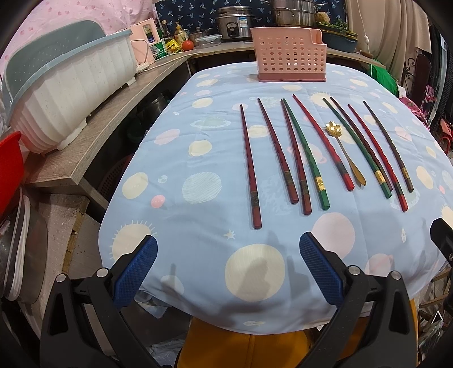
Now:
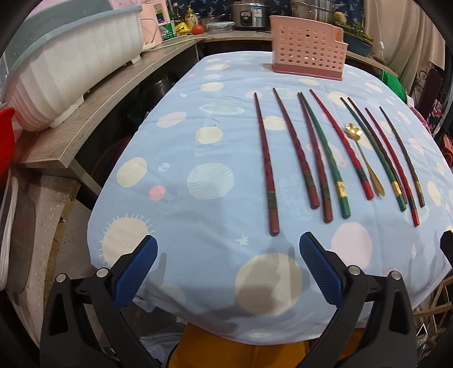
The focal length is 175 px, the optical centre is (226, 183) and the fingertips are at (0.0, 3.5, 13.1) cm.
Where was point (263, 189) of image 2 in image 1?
[247, 191]
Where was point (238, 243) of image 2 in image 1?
[226, 237]
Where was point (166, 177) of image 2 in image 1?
[165, 188]
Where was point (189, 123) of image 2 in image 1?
[183, 139]
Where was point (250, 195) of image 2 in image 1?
[236, 197]
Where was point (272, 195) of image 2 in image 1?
[254, 194]
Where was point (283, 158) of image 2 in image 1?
[265, 162]
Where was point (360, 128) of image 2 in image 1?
[342, 125]
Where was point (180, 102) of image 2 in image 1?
[174, 120]
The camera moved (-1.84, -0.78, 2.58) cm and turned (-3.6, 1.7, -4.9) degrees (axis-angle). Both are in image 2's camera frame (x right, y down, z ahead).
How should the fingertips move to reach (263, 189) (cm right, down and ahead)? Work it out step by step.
Same point in image 1: (247, 191)
Lens distortion: small
With the camera's turn undone = (247, 191) rotated by (3.6, -1.7, 4.9) degrees = (241, 182)
Disparity in x = 241 - 263 = -22 px
Pixels from centre = 241 - 226 = 15 px
Depth = (focal length × move right - pixels from centre × move ahead) / disparity = (175 × (-1.84) - 15 × 2.58) / (-22) = (-322 - 38.7) / (-22) = -360.7 / (-22) = 16.4 cm
Right of the camera = (x - centre x) × depth / focal length = (263 - 226) × 16.4 / 175 = 3.5 cm
Down from the camera = (y - centre y) × depth / focal length = (189 - 183) × 16.4 / 175 = 0.6 cm
From the fingertips = (right, down, depth) - fingertips = (3.5, 0.6, 16.4) - (0.0, 3.5, 13.1) = (3.5, -2.9, 3.3) cm
Is that point where the fingertips would close? no
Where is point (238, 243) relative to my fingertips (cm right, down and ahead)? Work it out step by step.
Same point in image 1: (226, 237)
Lens distortion: small
With the camera's turn undone = (226, 237) rotated by (3.6, -1.7, 4.9) degrees = (217, 225)
Disparity in x = 217 - 238 = -21 px
Pixels from centre = 217 - 226 = -9 px
Depth = (focal length × move right - pixels from centre × move ahead) / disparity = (175 × (-1.84) - (-9) × 2.58) / (-21) = (-322 - (-23.22)) / (-21) = -298.78 / (-21) = 14.2 cm
Right of the camera ≈ 1.0 cm
Down from the camera ≈ 5.1 cm
From the fingertips = (right, down, depth) - fingertips = (1.0, 5.1, 14.2) - (0.0, 3.5, 13.1) = (1.0, 1.6, 1.1) cm
Is that point where the fingertips would close? no
